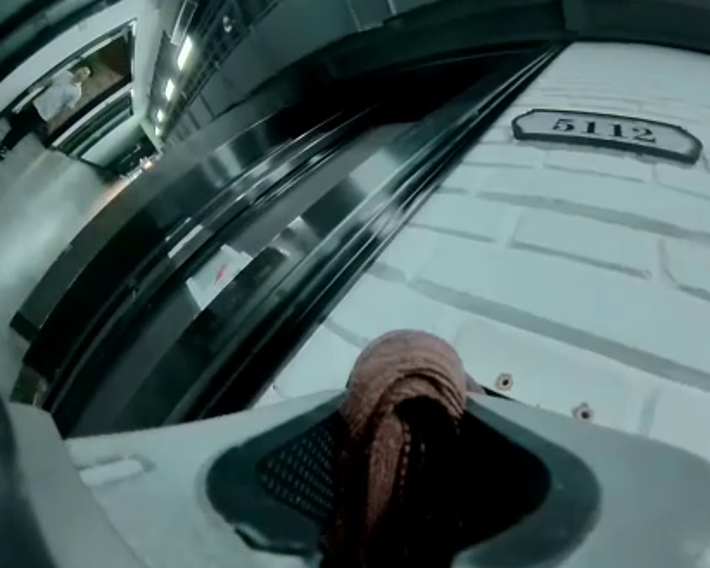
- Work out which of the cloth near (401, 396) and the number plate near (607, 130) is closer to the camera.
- Depth-wise, of the cloth near (401, 396) and the number plate near (607, 130), the nearer is the cloth.
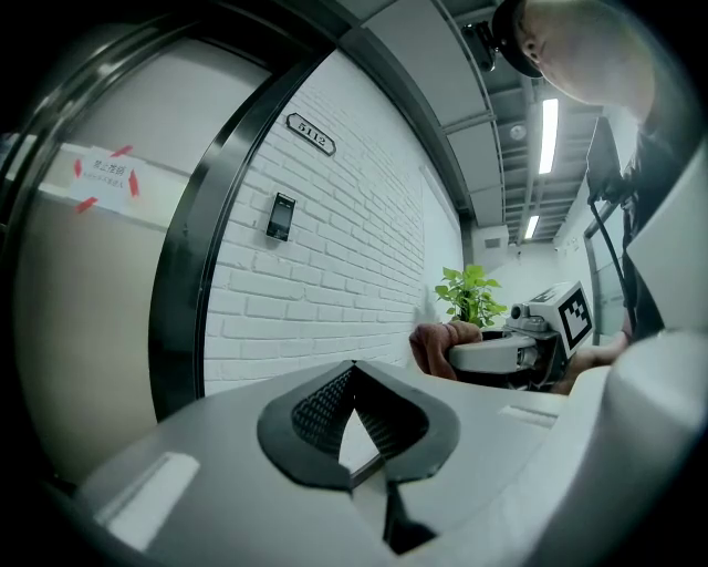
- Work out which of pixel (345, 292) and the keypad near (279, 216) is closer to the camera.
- Depth-wise, of pixel (345, 292) and the keypad near (279, 216), the nearer is the keypad near (279, 216).
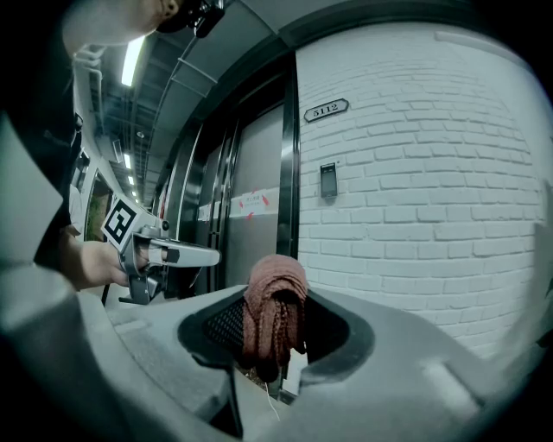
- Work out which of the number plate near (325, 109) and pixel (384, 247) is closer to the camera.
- Depth-wise, of the number plate near (325, 109) and pixel (384, 247), the nearer is pixel (384, 247).
